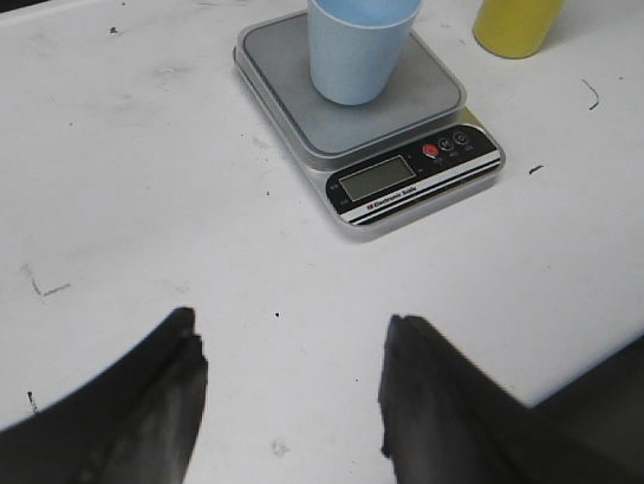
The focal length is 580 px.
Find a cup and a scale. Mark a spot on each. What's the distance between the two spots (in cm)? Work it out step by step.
Cup: at (364, 2), depth ~ 40.9 cm
Scale: at (397, 156), depth ~ 43.0 cm
Offset across the image ~ 10.9 cm
Depth offset = 43.0 - 40.9 = 2.1 cm
Total distance = sqrt(offset across the image**2 + depth offset**2) = sqrt(10.9**2 + 2.1**2) = 11.1 cm
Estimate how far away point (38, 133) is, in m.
0.443
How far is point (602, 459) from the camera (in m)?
0.071
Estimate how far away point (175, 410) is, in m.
0.098
